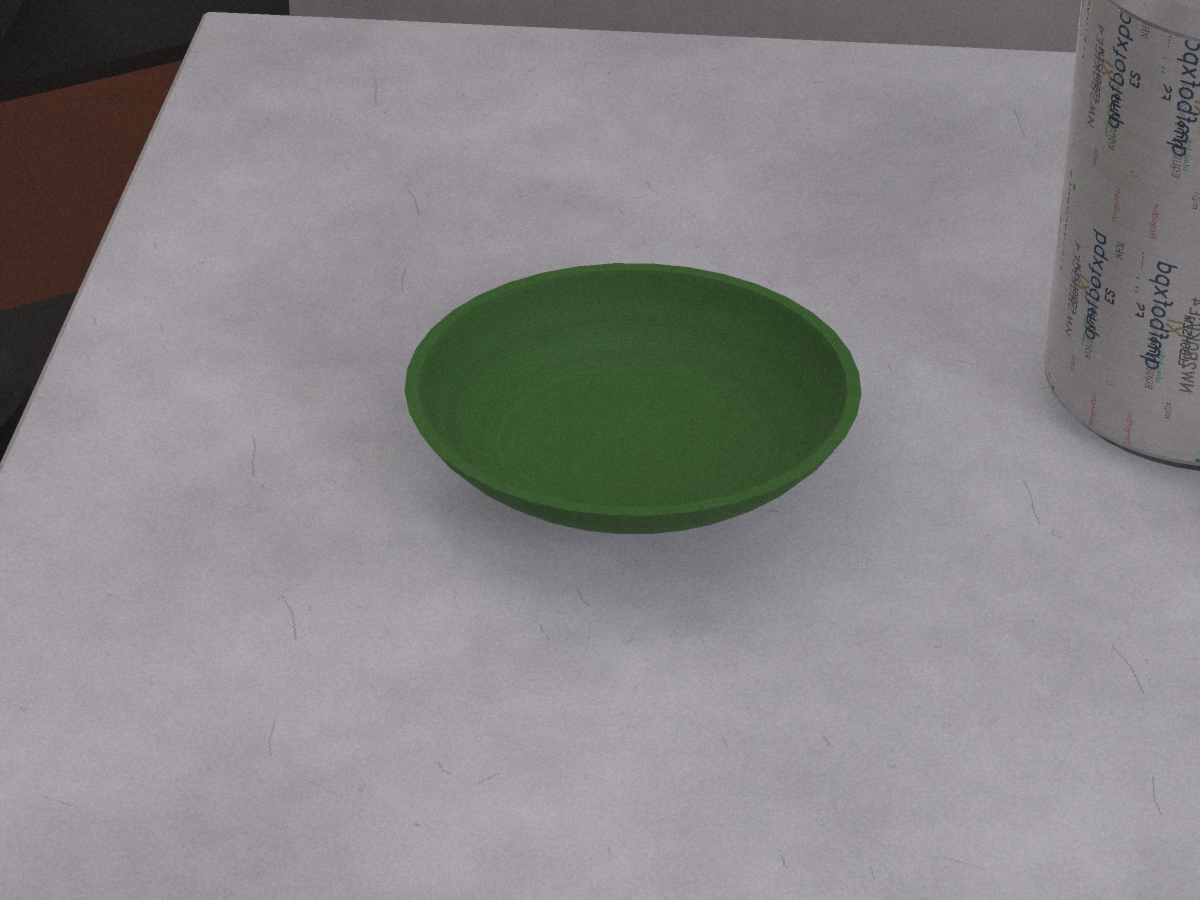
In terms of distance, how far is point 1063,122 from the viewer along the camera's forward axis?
80.1 cm

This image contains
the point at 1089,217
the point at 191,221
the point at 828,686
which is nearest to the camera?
the point at 828,686

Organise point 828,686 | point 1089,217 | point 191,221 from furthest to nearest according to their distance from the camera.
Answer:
point 191,221 > point 1089,217 > point 828,686

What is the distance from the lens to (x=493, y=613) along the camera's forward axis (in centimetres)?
62.7

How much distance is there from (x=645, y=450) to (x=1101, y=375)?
0.333 ft

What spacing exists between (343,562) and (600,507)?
0.059 metres

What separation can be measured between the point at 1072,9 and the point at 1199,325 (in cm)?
38.3

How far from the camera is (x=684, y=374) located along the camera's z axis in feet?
2.272

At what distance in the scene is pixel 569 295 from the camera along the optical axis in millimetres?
698

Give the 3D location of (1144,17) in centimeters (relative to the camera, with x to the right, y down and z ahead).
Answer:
(11.1, -8.8, 61.7)

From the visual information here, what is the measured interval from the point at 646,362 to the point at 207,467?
0.103m

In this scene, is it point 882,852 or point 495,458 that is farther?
point 495,458

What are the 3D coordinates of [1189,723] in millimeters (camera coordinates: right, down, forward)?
(116, 54, 599)

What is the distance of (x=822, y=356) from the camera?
0.675m

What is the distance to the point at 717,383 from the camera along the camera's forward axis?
0.689 metres

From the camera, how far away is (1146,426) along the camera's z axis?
66.4 cm

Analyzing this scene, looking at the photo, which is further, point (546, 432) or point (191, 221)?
point (191, 221)

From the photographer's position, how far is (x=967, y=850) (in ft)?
1.865

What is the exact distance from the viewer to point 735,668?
2.010ft

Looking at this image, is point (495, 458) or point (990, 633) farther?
point (495, 458)

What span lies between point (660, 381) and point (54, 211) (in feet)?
5.803

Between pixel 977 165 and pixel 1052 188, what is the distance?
0.070 ft

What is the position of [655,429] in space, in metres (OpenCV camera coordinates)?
(0.012, -0.005, 0.676)
